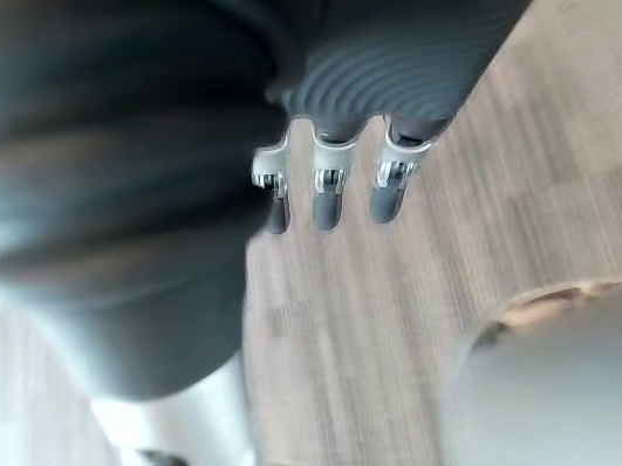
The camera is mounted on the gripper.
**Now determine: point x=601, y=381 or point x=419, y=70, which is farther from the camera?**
Point x=601, y=381.

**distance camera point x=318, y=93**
69 mm.

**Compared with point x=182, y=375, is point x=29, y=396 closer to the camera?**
No.

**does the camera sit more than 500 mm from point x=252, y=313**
Yes.

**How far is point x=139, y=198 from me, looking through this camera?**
43 mm.

